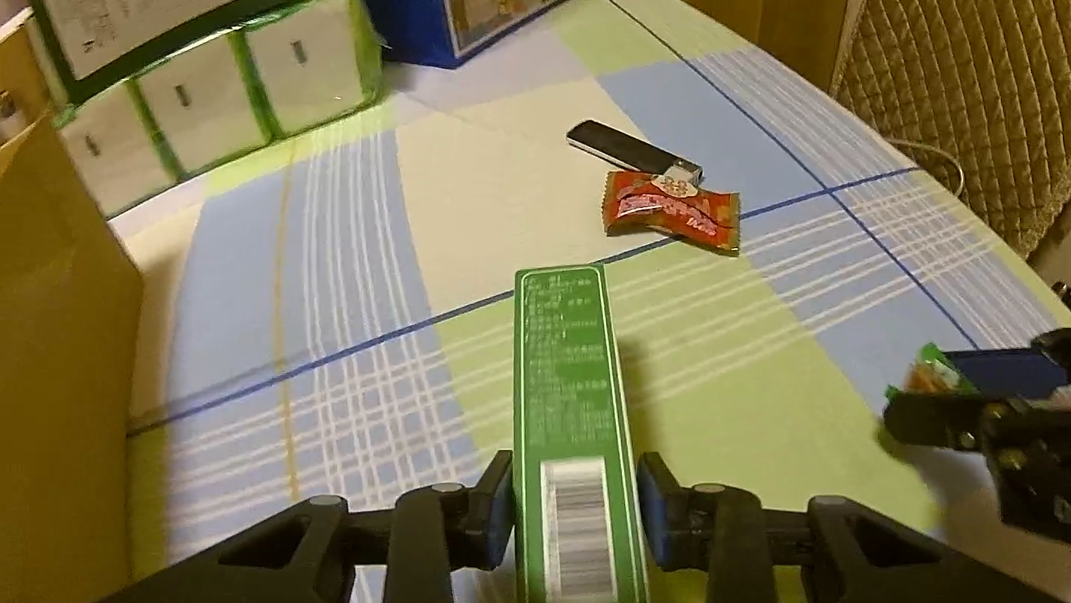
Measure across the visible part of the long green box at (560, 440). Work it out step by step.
True span ≈ 2.8 cm
Edge pixels: (514, 443), (629, 438)
Apparent span = √((629 − 514)² + (443 − 438)²) = 115 px
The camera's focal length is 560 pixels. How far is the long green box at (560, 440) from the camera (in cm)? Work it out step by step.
Depth = focal length × true span / apparent span = 560 × 2.8 / 115 = 13.6 cm
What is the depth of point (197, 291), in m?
0.259
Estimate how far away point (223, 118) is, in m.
0.314
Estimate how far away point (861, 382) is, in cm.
21.0
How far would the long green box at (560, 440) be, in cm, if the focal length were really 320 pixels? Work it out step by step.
Depth = focal length × true span / apparent span = 320 × 2.8 / 115 = 7.8 cm
